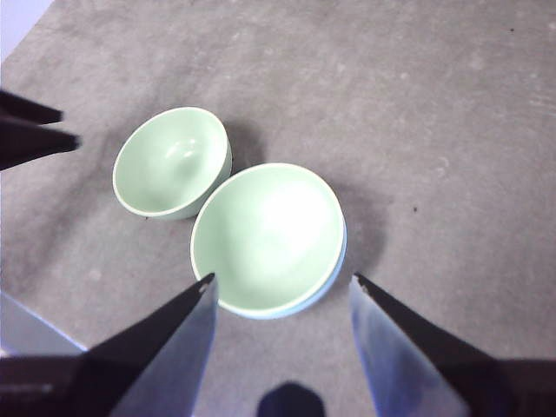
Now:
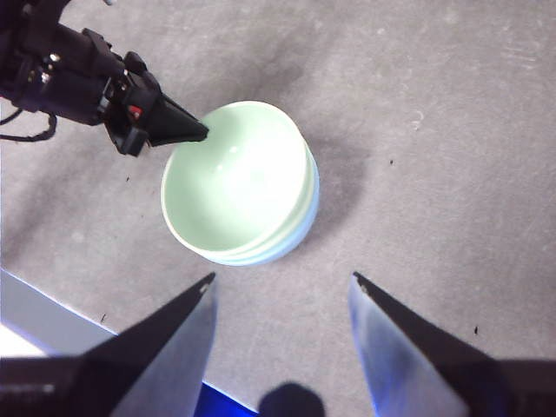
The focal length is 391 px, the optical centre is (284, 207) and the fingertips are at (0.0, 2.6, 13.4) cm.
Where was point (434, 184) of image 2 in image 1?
[461, 235]
